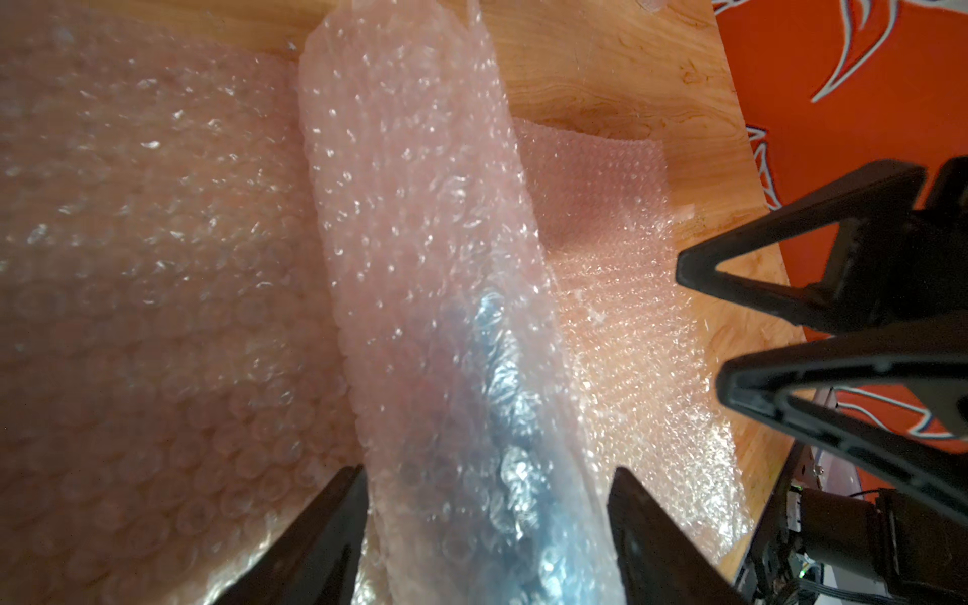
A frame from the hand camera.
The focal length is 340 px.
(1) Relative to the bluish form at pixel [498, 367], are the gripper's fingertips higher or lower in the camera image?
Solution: Lower
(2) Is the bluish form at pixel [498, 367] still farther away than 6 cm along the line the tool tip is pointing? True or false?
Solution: False
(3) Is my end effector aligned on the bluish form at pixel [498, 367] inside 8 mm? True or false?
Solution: False
